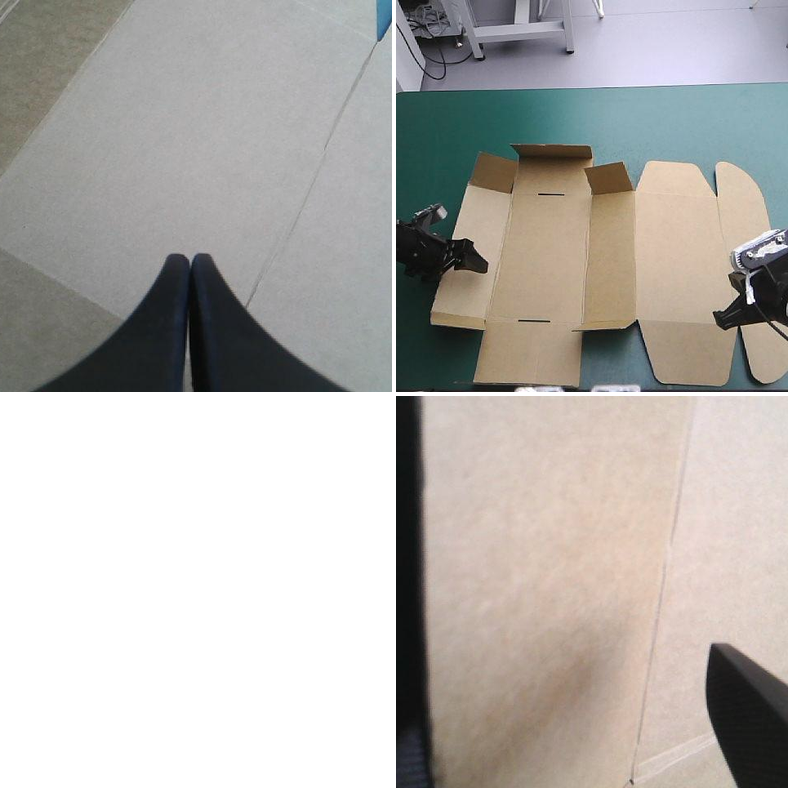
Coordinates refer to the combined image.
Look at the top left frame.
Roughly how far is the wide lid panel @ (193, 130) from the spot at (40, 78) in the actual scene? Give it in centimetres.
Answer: The distance is about 12.4 cm.
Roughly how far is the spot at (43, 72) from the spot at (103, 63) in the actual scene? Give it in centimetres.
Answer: The distance is about 4.6 cm.
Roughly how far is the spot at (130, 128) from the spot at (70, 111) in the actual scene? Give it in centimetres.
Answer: The distance is about 4.6 cm.
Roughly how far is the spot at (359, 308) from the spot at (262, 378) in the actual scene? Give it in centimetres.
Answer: The distance is about 22.8 cm.
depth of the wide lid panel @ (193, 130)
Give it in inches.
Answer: About 11.7 in.
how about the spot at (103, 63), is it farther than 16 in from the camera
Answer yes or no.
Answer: No.
